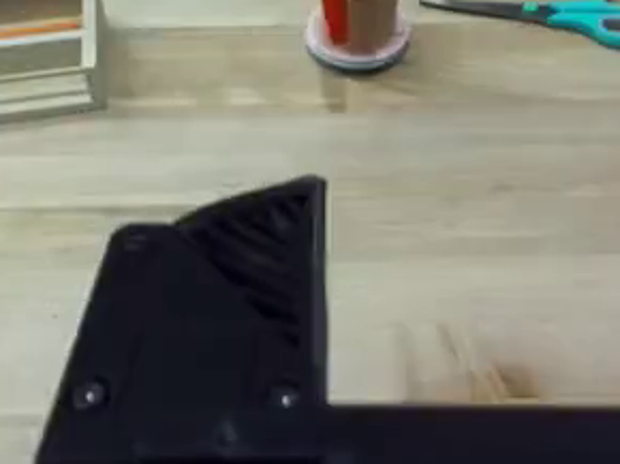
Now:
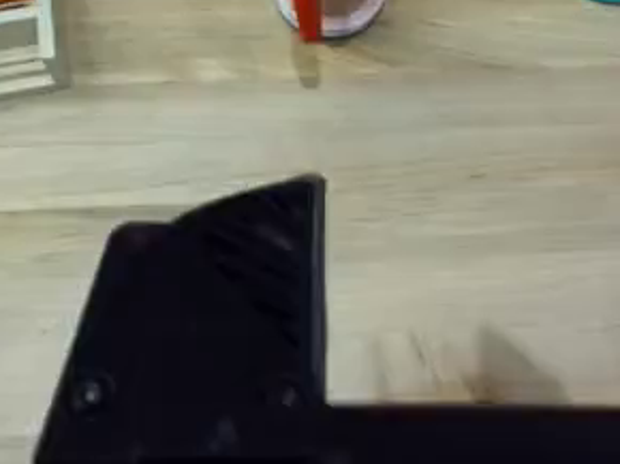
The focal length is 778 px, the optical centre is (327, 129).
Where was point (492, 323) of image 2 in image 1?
[525, 318]
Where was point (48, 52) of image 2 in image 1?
[89, 65]
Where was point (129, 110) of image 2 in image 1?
[161, 127]
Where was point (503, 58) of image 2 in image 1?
[524, 91]
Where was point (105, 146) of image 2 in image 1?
[135, 156]
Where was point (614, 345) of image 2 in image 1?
out of view
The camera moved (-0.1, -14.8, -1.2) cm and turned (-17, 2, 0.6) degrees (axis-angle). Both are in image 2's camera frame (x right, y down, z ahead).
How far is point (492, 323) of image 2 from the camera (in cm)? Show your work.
In image 1: (525, 318)
Lens distortion: small
Corrected for the turn = (525, 318) rotated by (17, -2, -0.6) degrees = (492, 81)
Disparity in y = 81 - 323 = -242 px
Pixels from centre = 81 - 129 = -48 px
Depth = (focal length * move down - pixels from centre * move ahead) / disparity = (778 * (-14.8) - (-48) * (-1.2)) / (-242) = (-11514.4 - 57.6) / (-242) = -11572 / (-242) = 47.8 cm
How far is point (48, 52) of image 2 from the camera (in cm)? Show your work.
In image 1: (89, 65)
Lens distortion: small
Corrected for the turn = (89, 65) rotated by (17, -2, -0.6) degrees = (38, -180)
Disparity in y = -180 - 52 = -232 px
Pixels from centre = -180 - 129 = -309 px
Depth = (focal length * move down - pixels from centre * move ahead) / disparity = (778 * (-14.8) - (-309) * (-1.2)) / (-232) = (-11514.4 - 370.8) / (-232) = -11885.2 / (-232) = 51.2 cm
